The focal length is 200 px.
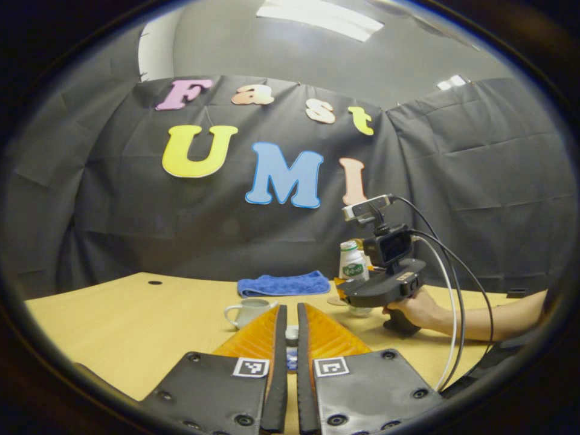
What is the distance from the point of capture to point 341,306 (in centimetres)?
51.3

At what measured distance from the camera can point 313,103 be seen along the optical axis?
3.396 feet

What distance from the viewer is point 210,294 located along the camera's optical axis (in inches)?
22.82

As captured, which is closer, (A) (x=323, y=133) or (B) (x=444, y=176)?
(B) (x=444, y=176)

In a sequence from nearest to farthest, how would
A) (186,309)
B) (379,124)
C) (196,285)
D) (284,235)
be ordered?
(186,309)
(196,285)
(284,235)
(379,124)

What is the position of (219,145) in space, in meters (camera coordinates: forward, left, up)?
(0.845, 0.343, 0.400)

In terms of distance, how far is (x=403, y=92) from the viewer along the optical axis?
3.537 feet

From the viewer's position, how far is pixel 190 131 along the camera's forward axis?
81.2 cm

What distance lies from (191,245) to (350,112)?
1324mm

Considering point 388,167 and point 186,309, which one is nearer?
point 186,309

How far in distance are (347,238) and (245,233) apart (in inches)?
19.75

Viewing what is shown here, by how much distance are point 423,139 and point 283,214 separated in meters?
0.970

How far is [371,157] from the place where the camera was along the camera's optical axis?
1079mm

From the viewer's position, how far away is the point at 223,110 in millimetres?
876

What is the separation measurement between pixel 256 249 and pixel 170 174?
577 millimetres

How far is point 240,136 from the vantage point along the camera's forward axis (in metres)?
0.882

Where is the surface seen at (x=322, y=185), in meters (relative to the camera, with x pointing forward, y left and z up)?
(0.961, -0.162, 0.182)
